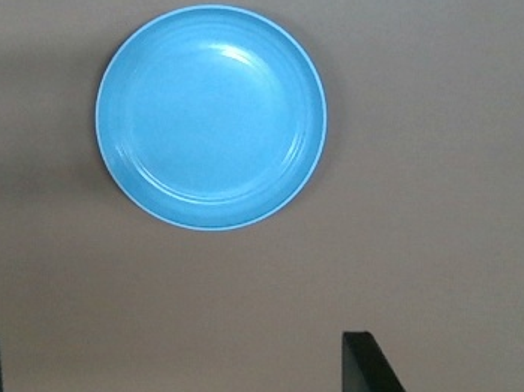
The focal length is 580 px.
the move, not forward, that aims the claw at the blue plate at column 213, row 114? Report lengths in m.
right: 0.016; up: 0.034
How much distance separates the camera from the blue plate? Report lengths in m. Digits only.
0.512
